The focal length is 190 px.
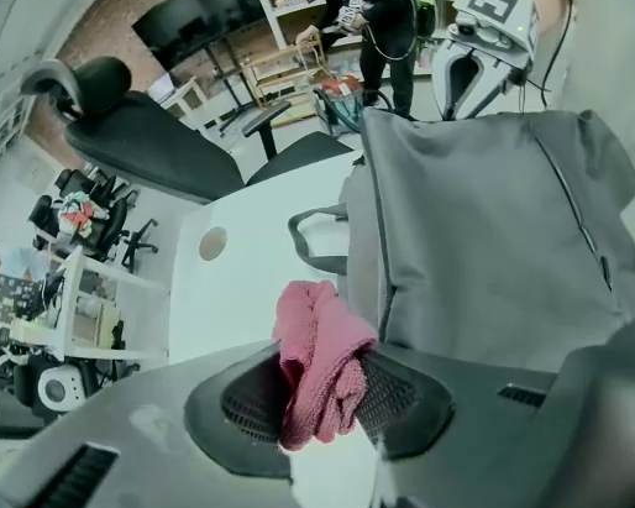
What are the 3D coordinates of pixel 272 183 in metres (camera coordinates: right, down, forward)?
(-0.073, -0.115, 0.288)

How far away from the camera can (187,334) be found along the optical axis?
0.230 m

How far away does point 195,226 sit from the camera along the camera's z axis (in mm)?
299

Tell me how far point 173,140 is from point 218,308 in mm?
334

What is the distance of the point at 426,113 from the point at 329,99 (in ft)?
3.290

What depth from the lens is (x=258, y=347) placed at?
0.081m

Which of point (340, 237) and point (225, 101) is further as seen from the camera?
point (225, 101)

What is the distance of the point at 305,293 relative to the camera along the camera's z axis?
0.118 m

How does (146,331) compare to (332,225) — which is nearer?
(332,225)

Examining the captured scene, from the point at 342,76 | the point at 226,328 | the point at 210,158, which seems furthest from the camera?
the point at 342,76

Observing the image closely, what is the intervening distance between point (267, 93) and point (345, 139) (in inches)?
57.43

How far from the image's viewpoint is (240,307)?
0.744 ft

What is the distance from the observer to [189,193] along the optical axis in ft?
0.907

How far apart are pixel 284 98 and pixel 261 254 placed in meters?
2.149

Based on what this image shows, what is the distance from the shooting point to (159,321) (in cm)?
119.0

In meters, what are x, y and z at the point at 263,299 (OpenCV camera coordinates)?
(-0.066, 0.057, 0.223)

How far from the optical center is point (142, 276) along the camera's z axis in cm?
140.8

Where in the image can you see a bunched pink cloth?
[319, 351]
